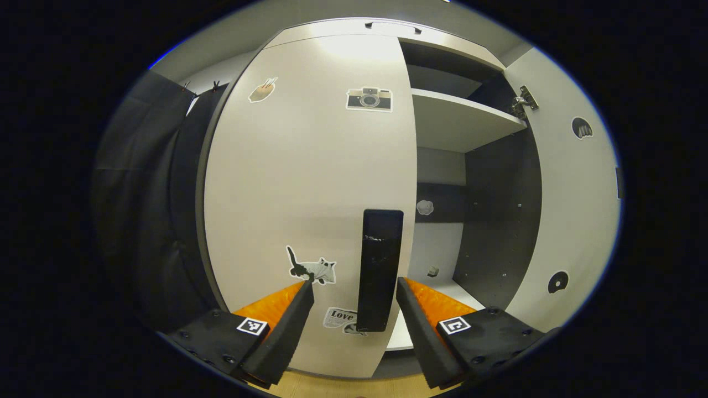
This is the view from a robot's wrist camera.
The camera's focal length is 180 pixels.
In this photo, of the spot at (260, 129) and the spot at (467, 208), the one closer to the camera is the spot at (260, 129).
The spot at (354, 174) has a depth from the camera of 6.9 inches.
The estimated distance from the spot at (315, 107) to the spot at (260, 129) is 2.9 inches.
